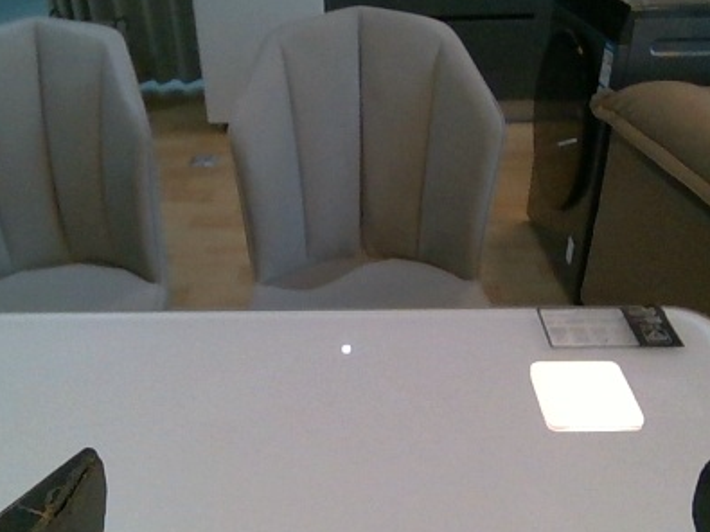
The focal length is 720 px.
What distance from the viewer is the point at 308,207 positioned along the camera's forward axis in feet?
4.442

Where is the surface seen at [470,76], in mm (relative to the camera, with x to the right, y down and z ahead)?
(188, -309, 1201)

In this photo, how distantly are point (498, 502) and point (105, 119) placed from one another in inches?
39.18

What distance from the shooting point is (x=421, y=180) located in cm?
131.5

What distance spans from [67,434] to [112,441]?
0.141ft

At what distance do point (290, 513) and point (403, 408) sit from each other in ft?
0.517

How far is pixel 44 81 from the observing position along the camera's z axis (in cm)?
126.3

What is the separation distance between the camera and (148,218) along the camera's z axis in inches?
52.41

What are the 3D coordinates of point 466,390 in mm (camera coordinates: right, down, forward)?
(105, 118, 670)

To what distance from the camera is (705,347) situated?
73.5cm

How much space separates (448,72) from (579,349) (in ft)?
2.056

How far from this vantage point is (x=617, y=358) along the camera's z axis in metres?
0.718

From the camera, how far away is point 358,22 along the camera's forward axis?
4.034ft

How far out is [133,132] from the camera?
1251 millimetres

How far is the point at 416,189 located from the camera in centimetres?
132.6

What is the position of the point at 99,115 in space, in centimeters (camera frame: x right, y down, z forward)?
(-44.6, -26.1, 126.0)

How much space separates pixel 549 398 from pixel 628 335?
144 millimetres
